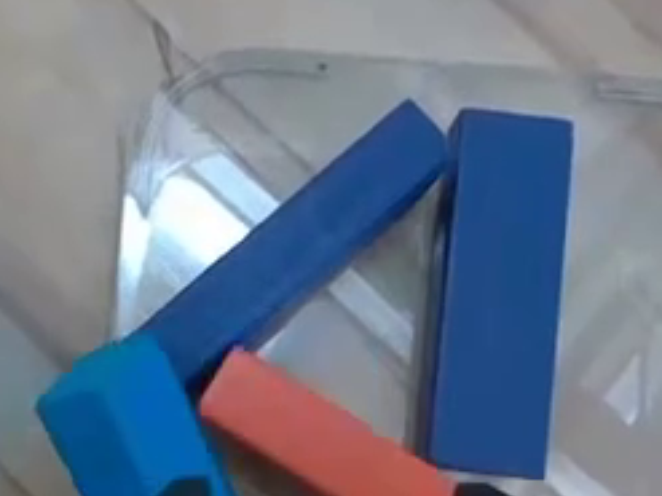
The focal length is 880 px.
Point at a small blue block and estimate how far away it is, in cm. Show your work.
Position in the image: (507, 189)
Edges: (436, 288), (558, 299)
Size in pixels = sqrt((558 - 436)^2 + (299 - 288)^2) = 122 px
Physical size: about 2.5 cm
Distance from the camera = focal length * physical size / size in pixels = 880 * 2.5 / 122 = 18.0 cm
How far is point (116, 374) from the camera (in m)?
0.147
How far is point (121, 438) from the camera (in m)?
0.144
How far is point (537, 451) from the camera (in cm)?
17.3
